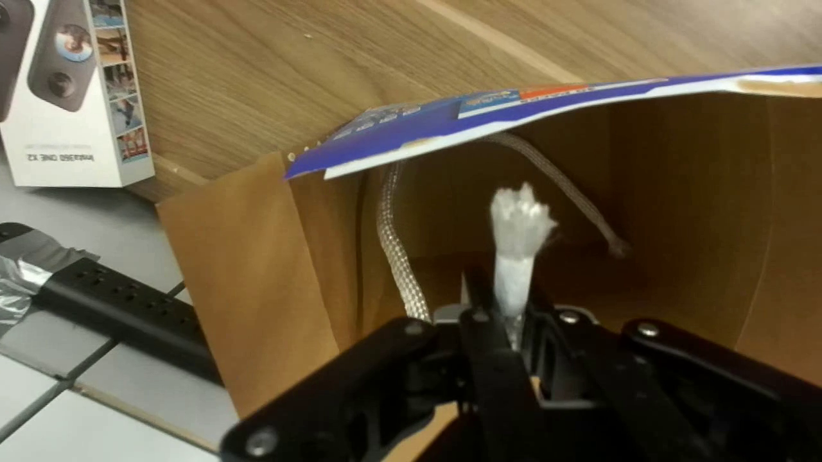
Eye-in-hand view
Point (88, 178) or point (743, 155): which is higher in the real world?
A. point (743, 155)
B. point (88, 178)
A.
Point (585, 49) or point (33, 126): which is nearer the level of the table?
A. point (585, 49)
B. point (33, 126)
A.
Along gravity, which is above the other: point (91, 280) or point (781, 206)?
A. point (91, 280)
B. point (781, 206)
B.
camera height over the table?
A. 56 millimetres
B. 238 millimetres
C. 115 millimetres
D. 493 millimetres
D.
